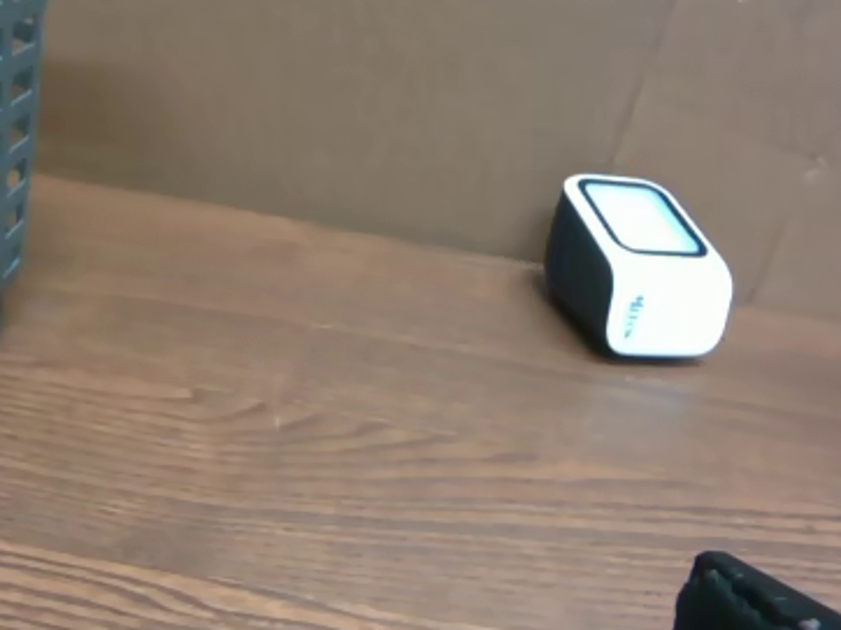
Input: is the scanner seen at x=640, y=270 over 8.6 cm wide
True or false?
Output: true
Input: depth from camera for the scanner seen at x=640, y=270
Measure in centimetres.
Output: 47.3
